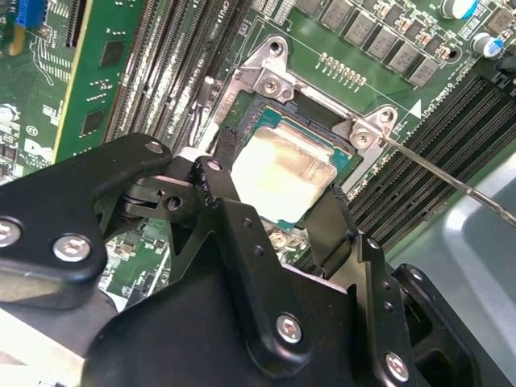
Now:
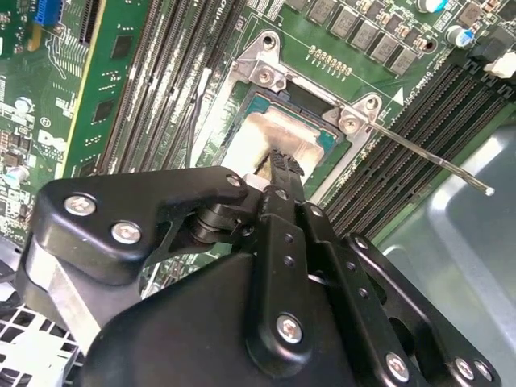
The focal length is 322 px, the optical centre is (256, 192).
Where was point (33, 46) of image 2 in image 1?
[15, 50]
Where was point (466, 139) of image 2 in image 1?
[487, 156]
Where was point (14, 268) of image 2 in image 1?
hidden
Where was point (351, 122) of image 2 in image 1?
[363, 137]
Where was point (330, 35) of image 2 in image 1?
[344, 42]
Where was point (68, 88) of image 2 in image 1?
[56, 95]
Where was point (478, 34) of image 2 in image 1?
[508, 42]
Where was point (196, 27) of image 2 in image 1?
[195, 31]
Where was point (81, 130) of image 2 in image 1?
[68, 143]
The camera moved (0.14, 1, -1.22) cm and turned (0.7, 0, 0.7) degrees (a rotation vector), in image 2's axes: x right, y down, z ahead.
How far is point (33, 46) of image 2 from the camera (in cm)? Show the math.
In image 1: (15, 50)
Lens distortion: small
Without the rotation = (15, 50) rotated by (-0.7, 0, -0.7) degrees = (15, 58)
Disparity in x = 15 - 33 = -18 px
Pixels from centre = 15 - 256 = -241 px
Depth = (focal length * move right - pixels from centre * move ahead) / disparity = (322 * 0.14 - (-241) * (-1.22)) / (-18) = (45.08 - 294.02) / (-18) = -248.94 / (-18) = 13.8 cm
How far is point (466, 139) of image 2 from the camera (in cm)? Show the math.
In image 1: (487, 156)
Lens distortion: small
Without the rotation = (487, 156) rotated by (-0.7, 0, -0.7) degrees = (486, 157)
Disparity in x = 486 - 466 = 20 px
Pixels from centre = 486 - 256 = 230 px
Depth = (focal length * move right - pixels from centre * move ahead) / disparity = (322 * 0.14 - 230 * (-1.22)) / 20 = (45.08 - (-280.6)) / 20 = 325.68 / 20 = 16.3 cm
